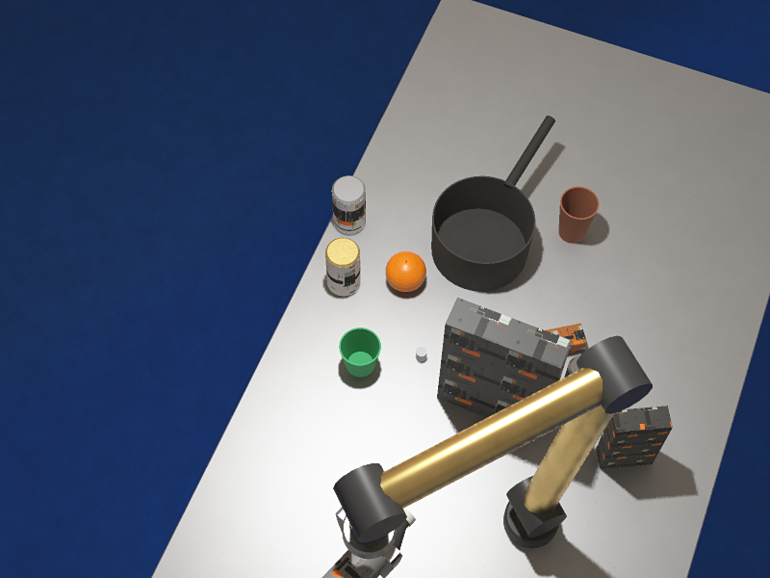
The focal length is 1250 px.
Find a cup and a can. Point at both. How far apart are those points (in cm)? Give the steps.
Cup: pixel (577, 213), depth ≈ 251.6 cm
Can: pixel (343, 266), depth ≈ 235.0 cm
Gap in the image plane ≈ 47.9 cm
Depth gap = 251.6 - 235.0 = 16.6 cm
Total distance = √(gap in the image plane² + depth gap²) = √(47.9² + 16.6²) = 50.7 cm
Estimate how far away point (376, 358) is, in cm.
231.4
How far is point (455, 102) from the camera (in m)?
2.69
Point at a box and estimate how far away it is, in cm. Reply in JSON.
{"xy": [496, 359], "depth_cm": 211.6}
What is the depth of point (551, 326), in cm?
242.8
